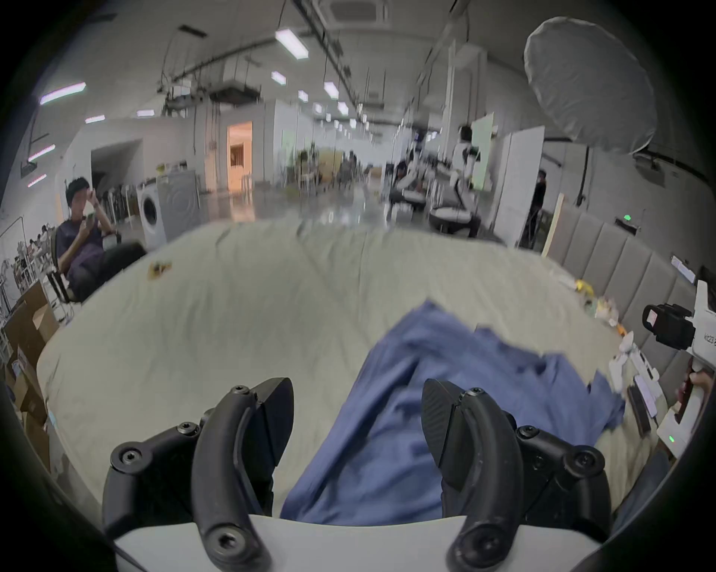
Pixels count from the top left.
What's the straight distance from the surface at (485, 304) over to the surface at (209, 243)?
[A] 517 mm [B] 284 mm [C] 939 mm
[C] 939 mm
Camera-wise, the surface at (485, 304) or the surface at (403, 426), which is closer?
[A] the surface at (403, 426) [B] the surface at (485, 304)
[A] the surface at (403, 426)
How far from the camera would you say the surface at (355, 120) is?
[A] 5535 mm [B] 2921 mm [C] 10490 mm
[A] 5535 mm
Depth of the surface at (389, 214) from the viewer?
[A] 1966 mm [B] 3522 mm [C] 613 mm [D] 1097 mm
[B] 3522 mm
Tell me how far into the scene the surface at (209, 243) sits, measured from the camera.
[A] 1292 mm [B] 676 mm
[B] 676 mm
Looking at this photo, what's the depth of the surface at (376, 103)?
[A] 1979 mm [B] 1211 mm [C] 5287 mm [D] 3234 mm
[C] 5287 mm
